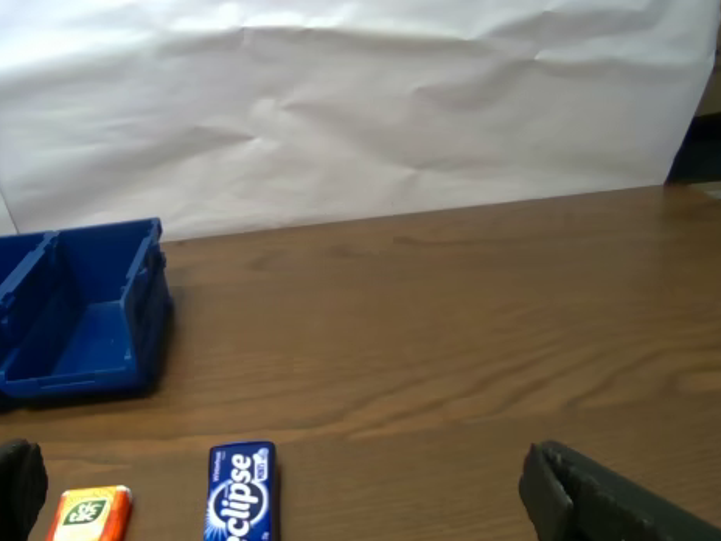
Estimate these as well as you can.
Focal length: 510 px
What's the distance from the claw tips to the blue pack at column 243, row 484? (in m) 0.191
